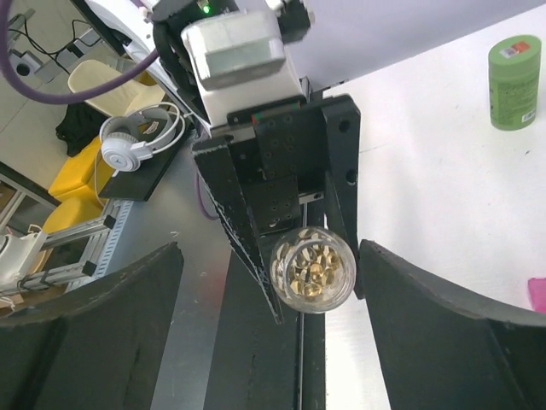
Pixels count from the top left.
Operator: Please report the distance between the lens and the surface at (116, 102). [centimeters]
Robot: 224 centimeters from the camera.
Operator: Please report the distance between the lens and the surface at (211, 93). [centimeters]
Robot: 19 centimeters from the camera.
Operator: Please report the distance between the lens and the surface at (90, 138). [centimeters]
Robot: 252 centimeters from the camera.
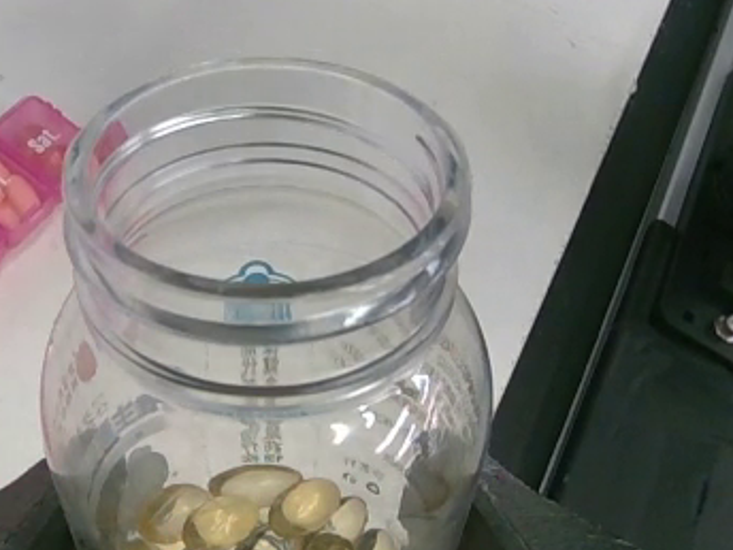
Operator: Please report the distance between the lens and the surface at (143, 301). [centimeters]
Robot: 7 centimeters from the camera.
Operator: Please report the distance between the lens and the surface at (495, 367). [centimeters]
Robot: 37 centimeters from the camera.
Operator: Please report the distance between the lens and the surface at (58, 531). [centimeters]
Robot: 10 centimeters from the camera.
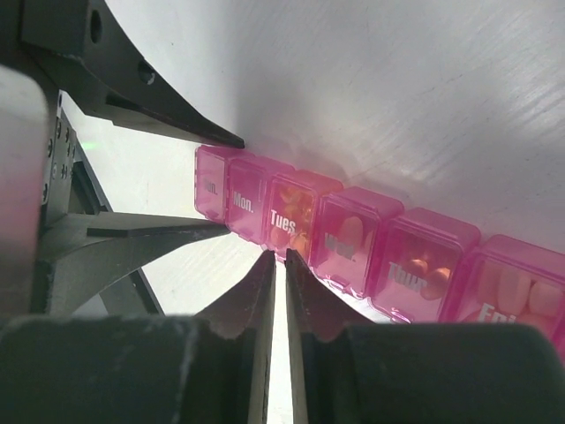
Operator: Please report the distance between the lens and the surface at (320, 45). [centimeters]
Robot: 14 centimeters from the camera.
Operator: Please report the distance between the lens and the surface at (59, 208). [centimeters]
Robot: 14 centimeters from the camera.
Operator: Please report the distance between the lens and the surface at (48, 291). [centimeters]
Robot: 8 centimeters from the camera.
